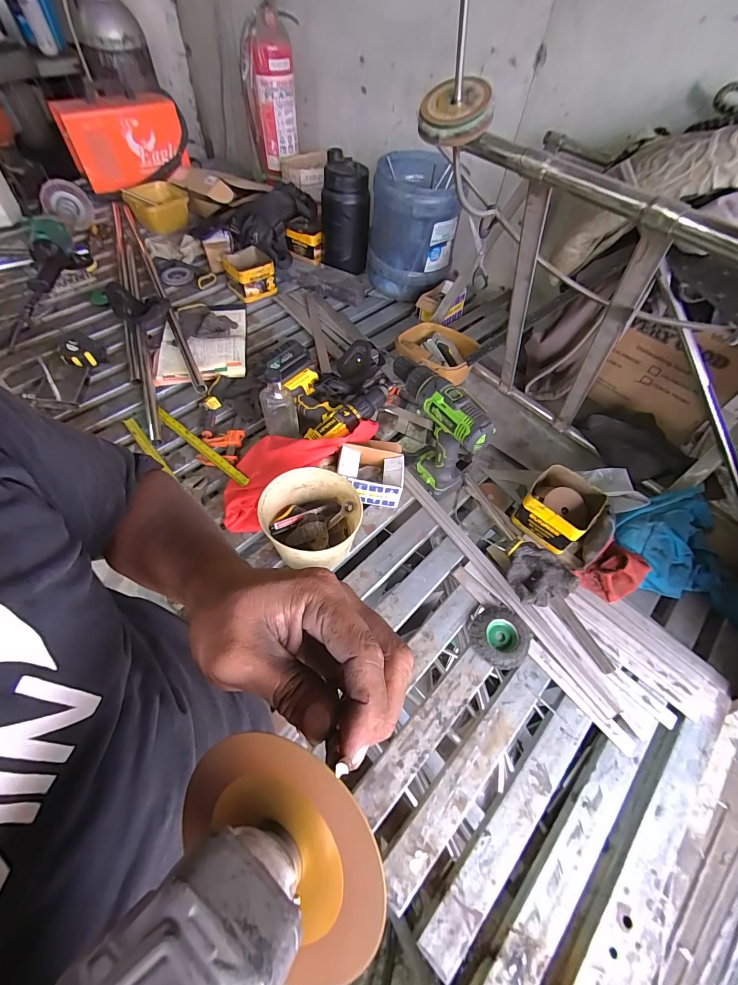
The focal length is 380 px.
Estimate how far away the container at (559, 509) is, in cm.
72.7
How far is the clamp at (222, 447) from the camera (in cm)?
80.4
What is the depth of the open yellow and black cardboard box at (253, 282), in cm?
111.0
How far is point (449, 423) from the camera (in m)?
0.685
